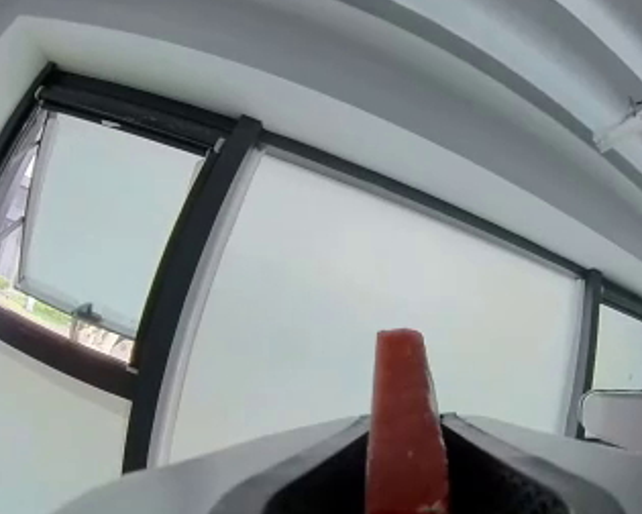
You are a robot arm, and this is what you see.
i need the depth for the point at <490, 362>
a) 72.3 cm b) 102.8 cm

b

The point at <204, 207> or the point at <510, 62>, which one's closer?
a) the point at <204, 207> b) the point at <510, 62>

b

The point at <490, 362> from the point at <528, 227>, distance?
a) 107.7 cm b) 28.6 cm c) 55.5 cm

c

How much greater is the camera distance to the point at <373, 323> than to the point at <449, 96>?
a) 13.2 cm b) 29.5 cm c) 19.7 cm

c

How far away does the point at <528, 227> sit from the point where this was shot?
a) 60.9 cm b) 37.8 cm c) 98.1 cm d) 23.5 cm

c

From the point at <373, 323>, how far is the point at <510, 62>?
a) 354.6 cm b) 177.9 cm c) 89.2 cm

c

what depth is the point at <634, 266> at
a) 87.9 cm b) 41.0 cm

a

